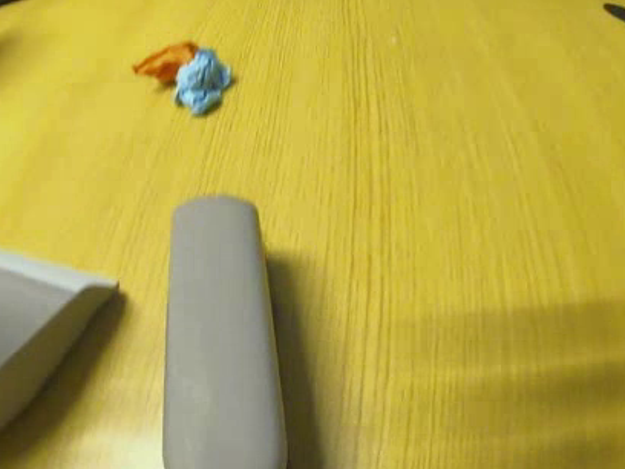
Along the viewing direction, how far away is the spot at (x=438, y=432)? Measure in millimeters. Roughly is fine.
Relative to the camera, the spot at (x=438, y=432) sits at a depth of 178 mm.
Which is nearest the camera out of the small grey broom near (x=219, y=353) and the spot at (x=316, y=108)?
Looking at the small grey broom near (x=219, y=353) and the spot at (x=316, y=108), what sits nearer the lens is the small grey broom near (x=219, y=353).
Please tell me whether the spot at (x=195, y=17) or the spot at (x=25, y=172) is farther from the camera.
Of the spot at (x=195, y=17) and the spot at (x=25, y=172), the one sitting further away is the spot at (x=195, y=17).
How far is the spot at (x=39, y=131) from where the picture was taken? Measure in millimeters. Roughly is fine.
The estimated depth of the spot at (x=39, y=131) from the camera is 338 mm.
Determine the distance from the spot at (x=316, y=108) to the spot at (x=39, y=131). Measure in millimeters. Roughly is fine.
The real-world distance between the spot at (x=316, y=108) and the spot at (x=39, y=131) is approximately 216 mm.
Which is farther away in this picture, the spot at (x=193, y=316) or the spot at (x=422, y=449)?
Of the spot at (x=193, y=316) and the spot at (x=422, y=449), the more distant from the viewpoint is the spot at (x=422, y=449).
